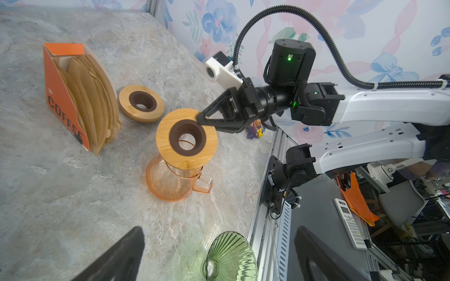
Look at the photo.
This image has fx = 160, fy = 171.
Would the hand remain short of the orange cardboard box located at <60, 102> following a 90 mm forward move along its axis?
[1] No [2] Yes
2
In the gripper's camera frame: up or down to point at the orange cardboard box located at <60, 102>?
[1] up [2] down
1
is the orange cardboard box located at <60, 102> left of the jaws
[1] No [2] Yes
2
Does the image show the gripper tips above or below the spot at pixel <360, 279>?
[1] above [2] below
1
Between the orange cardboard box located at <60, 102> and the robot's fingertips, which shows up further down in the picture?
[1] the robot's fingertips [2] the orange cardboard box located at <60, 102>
1
